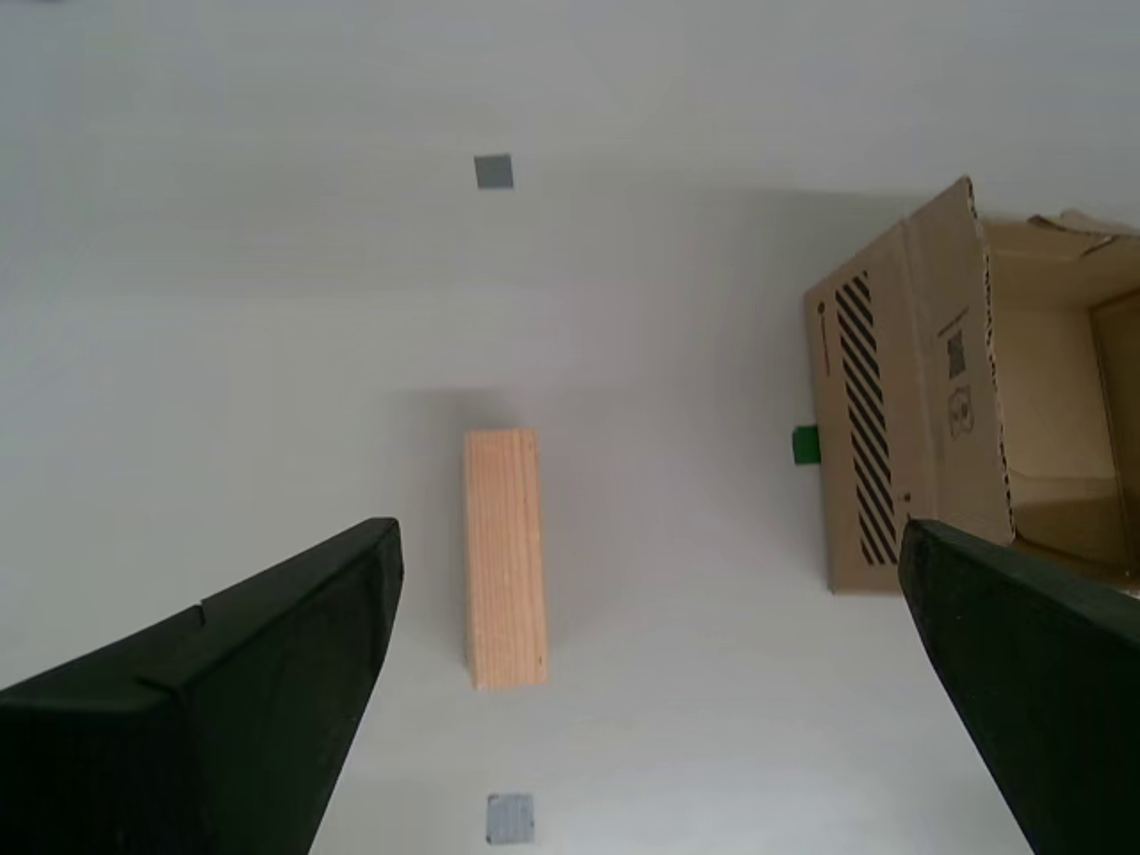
Prompt: length the wooden block please
(in mm) Digits only.
Response: 122

Prompt: For my lab report, what is the width of the wooden block (mm)? Digits only.
Response: 35

Prompt: depth of the wooden block
(in mm) Digits only.
Response: 350

